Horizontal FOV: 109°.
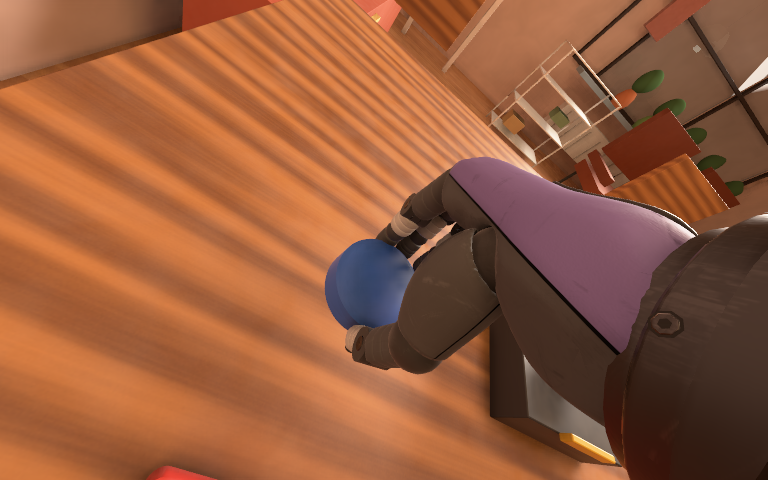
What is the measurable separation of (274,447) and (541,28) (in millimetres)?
4275

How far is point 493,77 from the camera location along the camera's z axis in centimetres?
354.5

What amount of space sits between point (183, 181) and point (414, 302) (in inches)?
10.17

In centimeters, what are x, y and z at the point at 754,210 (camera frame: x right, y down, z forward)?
(482.5, -38.4, 356.5)

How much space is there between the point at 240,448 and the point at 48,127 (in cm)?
28.0

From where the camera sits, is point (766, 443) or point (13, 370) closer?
point (766, 443)

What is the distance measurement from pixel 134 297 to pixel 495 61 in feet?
13.920

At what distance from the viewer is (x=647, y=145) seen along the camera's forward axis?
2729 mm

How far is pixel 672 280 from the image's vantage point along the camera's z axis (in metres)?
0.044

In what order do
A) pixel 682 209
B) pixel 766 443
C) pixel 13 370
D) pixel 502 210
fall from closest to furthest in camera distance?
1. pixel 766 443
2. pixel 502 210
3. pixel 13 370
4. pixel 682 209

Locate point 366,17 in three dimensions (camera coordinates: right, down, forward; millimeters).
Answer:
(-43, -541, 666)

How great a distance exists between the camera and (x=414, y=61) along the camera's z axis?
2.335 ft

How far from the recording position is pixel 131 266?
0.656 ft

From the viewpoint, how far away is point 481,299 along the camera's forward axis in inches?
3.12

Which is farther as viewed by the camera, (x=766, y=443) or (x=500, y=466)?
(x=500, y=466)

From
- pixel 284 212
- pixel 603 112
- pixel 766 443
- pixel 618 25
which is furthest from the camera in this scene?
pixel 603 112

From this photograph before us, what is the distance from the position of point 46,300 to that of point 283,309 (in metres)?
0.143

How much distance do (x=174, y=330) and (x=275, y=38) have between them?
43.9 centimetres

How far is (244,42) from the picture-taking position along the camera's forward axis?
379mm

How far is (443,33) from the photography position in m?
1.095

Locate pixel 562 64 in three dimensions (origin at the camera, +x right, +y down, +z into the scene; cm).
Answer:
(213.7, -210.1, 327.7)

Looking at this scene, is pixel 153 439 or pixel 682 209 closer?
pixel 153 439

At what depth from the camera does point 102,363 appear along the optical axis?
0.170 m
